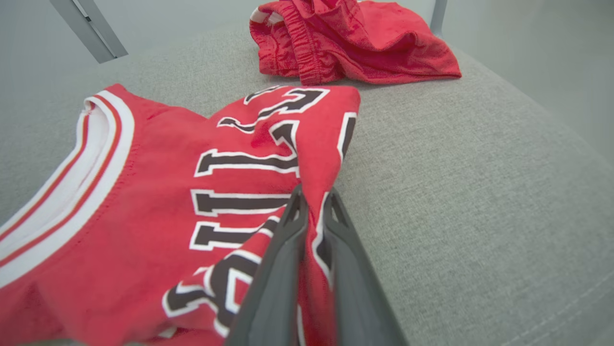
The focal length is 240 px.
Prompt: what is distance of point [370, 226] to the camera
Use centimetres.
Response: 13.6

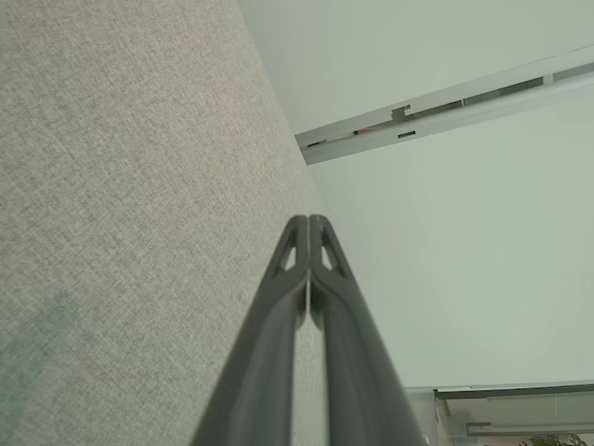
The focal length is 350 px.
Prompt: what is distance of point [81, 180] to the camera
Use centimetres.
Response: 15.2

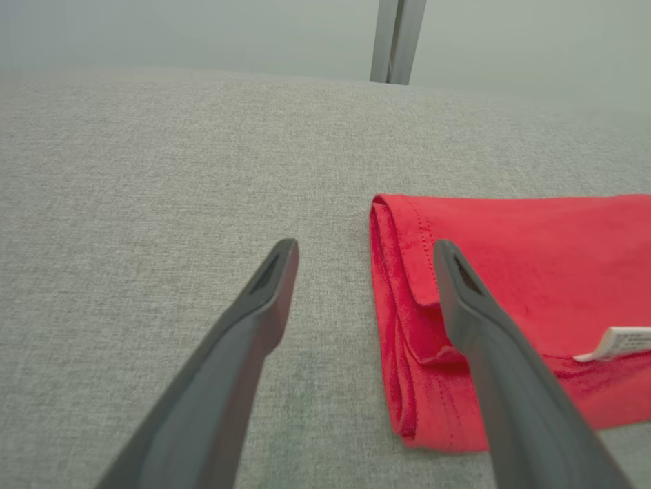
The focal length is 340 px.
Prompt: what is distance of point [262, 241] to the camera
Use centimetres.
Response: 18.1

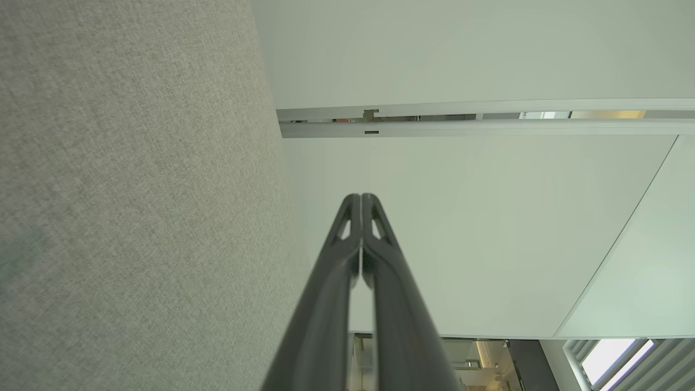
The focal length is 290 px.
Prompt: what is distance of point [660, 213] to the camera
Use centimetres.
Response: 70.2

